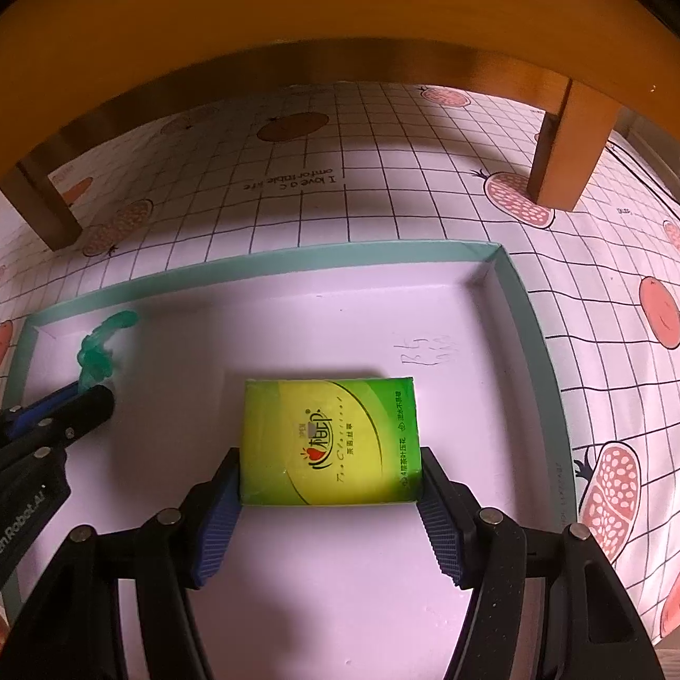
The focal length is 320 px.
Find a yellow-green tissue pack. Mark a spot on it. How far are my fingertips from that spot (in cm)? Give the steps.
Where the fingertips would meet: at (327, 456), depth: about 12.9 cm
Yellow-green tissue pack: at (318, 442), depth: about 10.7 cm
Forward = object depth - fingertip depth = 10.7 - 12.9 = -2.2 cm
Right of the fingertips: about -0.3 cm
Down from the fingertips: about -1.1 cm
Total distance = sqrt(forward^2 + right^2 + down^2) = sqrt((-2.2)^2 + (-0.3)^2 + (-1.1)^2) = 2.5 cm
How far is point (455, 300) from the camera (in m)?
0.154
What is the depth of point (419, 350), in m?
0.146
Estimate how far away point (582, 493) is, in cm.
10.6
